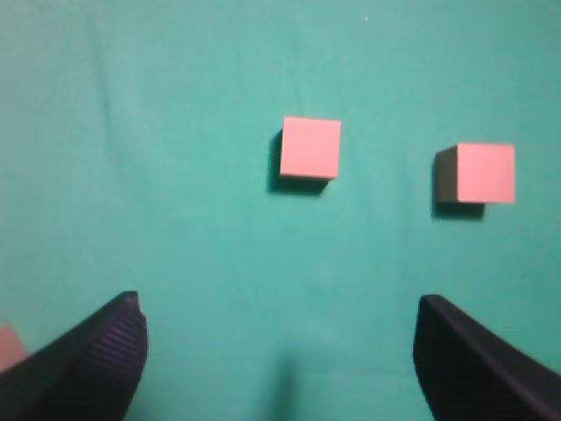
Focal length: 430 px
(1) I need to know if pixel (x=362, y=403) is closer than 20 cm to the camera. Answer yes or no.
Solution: no
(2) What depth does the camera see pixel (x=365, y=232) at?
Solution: Somewhere near 25.5 cm.
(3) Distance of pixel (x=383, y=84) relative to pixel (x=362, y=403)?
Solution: They're about 18.9 cm apart.
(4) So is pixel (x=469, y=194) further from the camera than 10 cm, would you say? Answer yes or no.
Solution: yes
